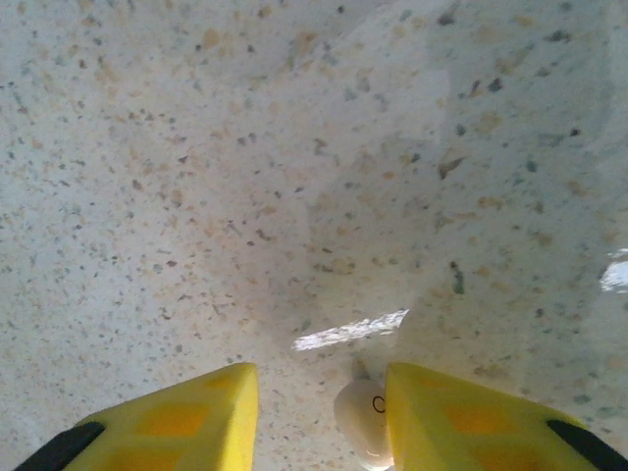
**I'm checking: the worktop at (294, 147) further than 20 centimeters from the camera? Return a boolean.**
False

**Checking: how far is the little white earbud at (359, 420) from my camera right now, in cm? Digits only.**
9.7

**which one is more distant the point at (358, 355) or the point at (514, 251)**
point at (358, 355)

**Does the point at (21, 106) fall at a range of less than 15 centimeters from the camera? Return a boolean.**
True

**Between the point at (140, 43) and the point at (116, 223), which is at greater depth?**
point at (116, 223)

